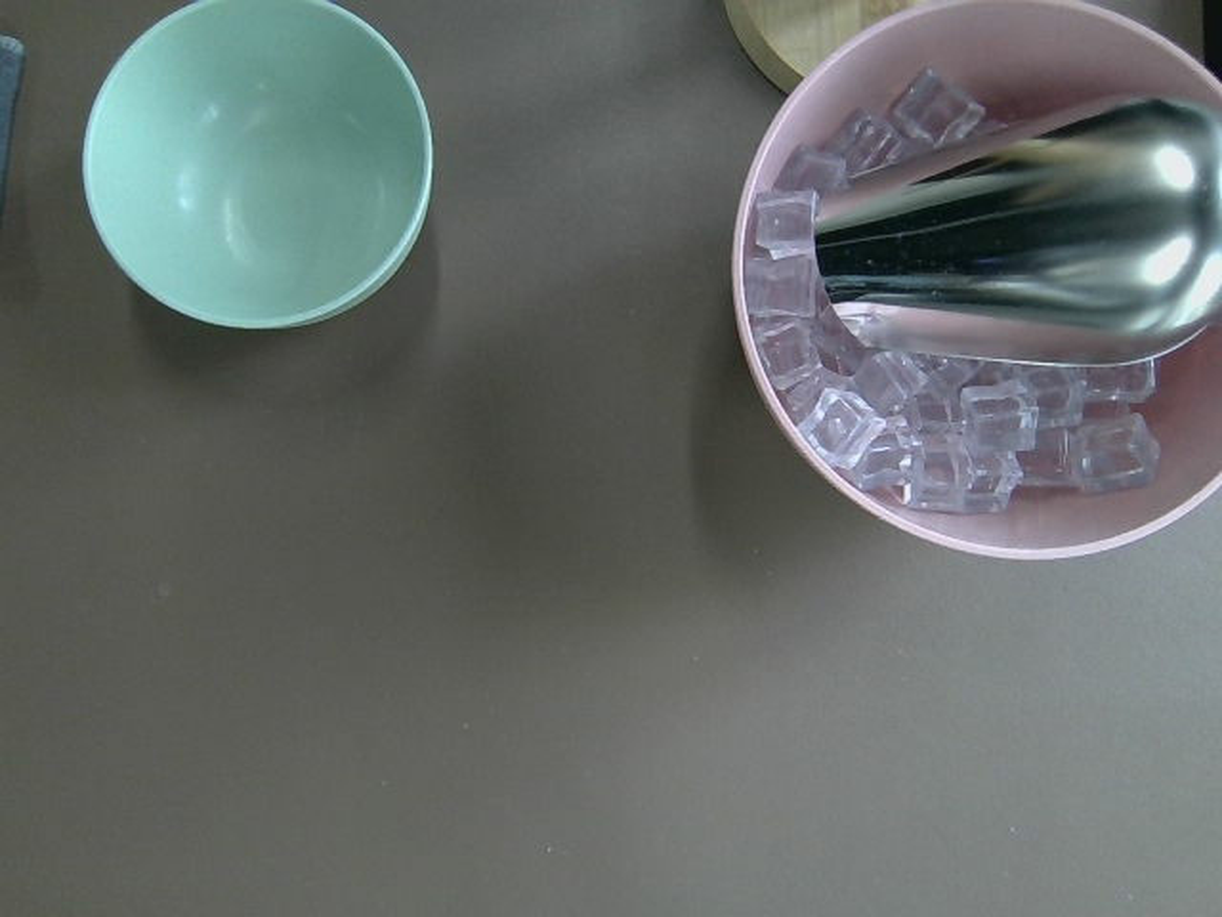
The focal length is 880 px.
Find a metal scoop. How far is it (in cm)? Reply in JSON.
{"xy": [1054, 239], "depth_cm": 29.3}
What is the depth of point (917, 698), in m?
0.386
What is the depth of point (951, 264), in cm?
30.3
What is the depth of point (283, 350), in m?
0.392
